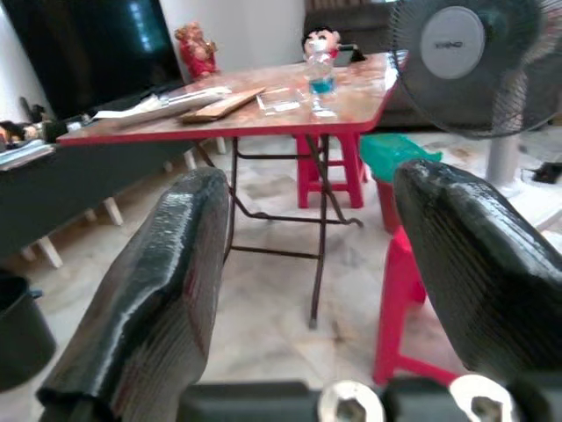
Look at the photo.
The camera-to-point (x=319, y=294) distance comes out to 119.4cm.
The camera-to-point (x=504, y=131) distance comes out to 62.6cm.
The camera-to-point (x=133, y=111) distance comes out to 92.4cm.
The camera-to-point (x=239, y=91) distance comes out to 105.8cm.
